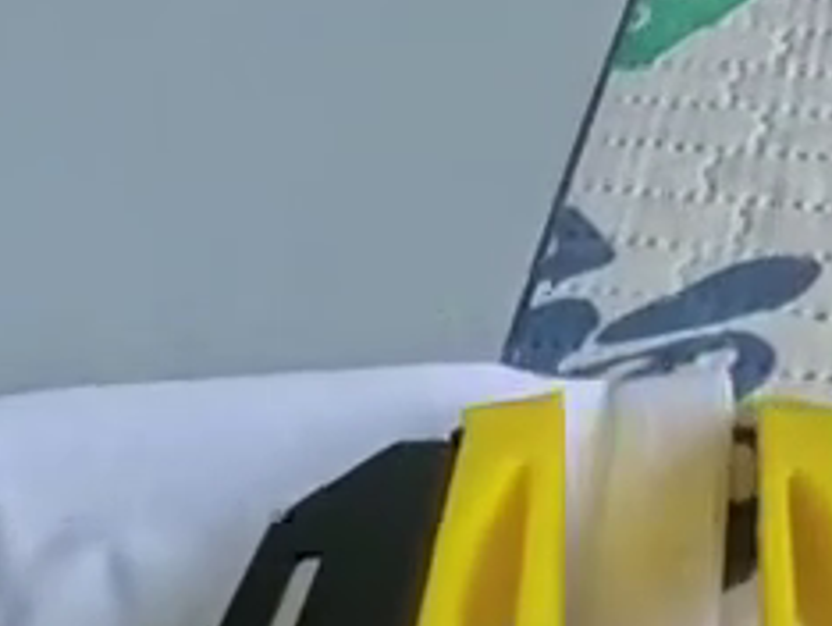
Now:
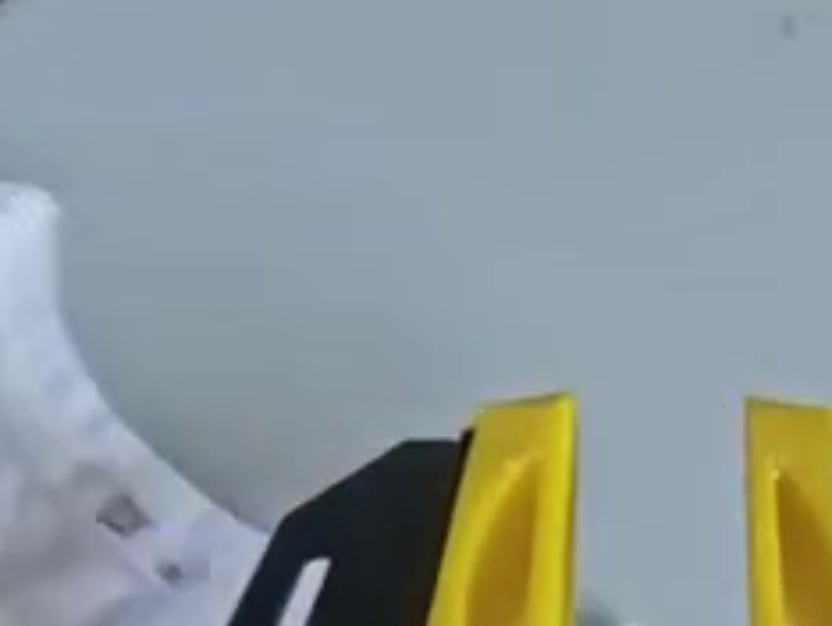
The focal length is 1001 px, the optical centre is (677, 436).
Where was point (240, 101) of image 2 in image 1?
out of view
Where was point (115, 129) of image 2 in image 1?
out of view
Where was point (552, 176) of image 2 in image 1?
out of view
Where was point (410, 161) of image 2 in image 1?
out of view
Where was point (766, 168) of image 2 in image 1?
out of view
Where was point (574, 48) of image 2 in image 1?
out of view
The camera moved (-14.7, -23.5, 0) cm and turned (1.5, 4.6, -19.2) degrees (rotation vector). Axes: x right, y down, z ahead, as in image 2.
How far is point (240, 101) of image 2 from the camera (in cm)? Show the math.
Same point in image 1: out of view, so can't triangulate
Depth by eye ~ 40.1 cm
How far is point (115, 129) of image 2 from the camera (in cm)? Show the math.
Same point in image 1: out of view, so can't triangulate
Depth by eye ~ 38.6 cm
